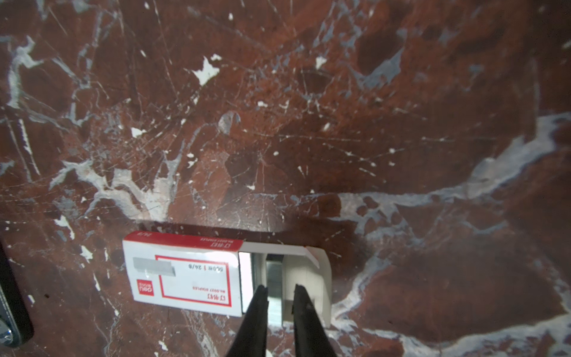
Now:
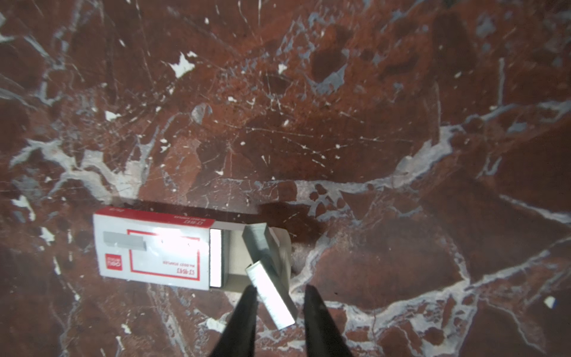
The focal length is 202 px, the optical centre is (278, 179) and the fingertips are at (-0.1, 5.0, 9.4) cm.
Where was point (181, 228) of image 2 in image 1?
[208, 252]
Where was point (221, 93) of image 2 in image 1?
[249, 98]
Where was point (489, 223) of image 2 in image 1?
out of view
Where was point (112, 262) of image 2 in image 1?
[144, 288]
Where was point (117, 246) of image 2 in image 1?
[147, 271]
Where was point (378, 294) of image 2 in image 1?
[444, 325]
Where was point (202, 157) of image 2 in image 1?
[232, 171]
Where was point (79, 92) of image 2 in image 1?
[105, 110]
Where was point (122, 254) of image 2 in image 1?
[153, 280]
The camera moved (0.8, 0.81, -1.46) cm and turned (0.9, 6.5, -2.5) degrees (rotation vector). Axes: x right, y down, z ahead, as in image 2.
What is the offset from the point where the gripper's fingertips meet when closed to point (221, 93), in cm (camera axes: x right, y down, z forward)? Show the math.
Same point in image 1: (249, 98)
Lens distortion: small
With the camera's turn undone = (249, 98) rotated by (-0.9, -6.5, 2.5) degrees = (229, 98)
Parallax in x = 229 - 221 = 8 px, too small to triangulate
Depth by eye ~ 10.6 cm
Right of the camera ~ -3.0 cm
Down from the camera ~ -4.2 cm
From the fingertips = (right, down, depth) - fingertips = (-3.0, -4.2, 10.6) - (-0.1, 5.0, 9.4) = (-2.9, -9.2, 1.2) cm
Would the fingertips close on that exact spot? no
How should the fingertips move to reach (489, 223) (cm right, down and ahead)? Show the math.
Same point in image 1: out of view, so can't triangulate
Depth by eye ~ 11.1 cm
Right of the camera ~ 11.7 cm
Down from the camera ~ 2.3 cm
From the fingertips = (right, down, depth) - fingertips = (11.7, 2.3, 11.1) - (-0.1, 5.0, 9.4) = (11.8, -2.7, 1.7) cm
Would the fingertips close on that exact spot? no
